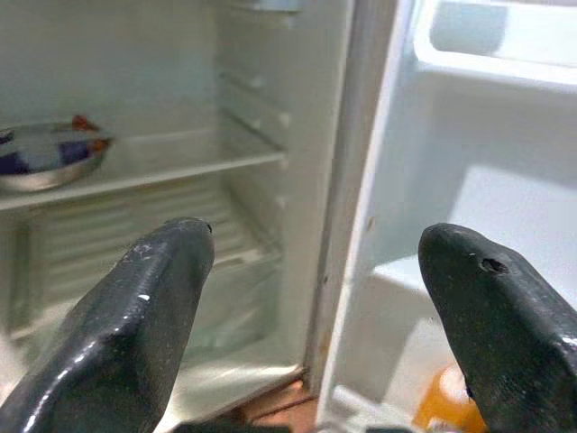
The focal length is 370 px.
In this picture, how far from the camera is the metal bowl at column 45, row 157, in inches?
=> 17.0 inches.
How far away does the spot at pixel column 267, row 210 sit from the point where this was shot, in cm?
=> 67.4 centimeters.
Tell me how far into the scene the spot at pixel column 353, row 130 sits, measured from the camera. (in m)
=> 0.406 meters.
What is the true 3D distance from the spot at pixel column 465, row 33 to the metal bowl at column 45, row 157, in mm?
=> 455 millimeters.
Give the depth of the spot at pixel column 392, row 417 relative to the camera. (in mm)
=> 538 millimeters.
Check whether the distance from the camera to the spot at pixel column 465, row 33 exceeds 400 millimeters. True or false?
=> False.
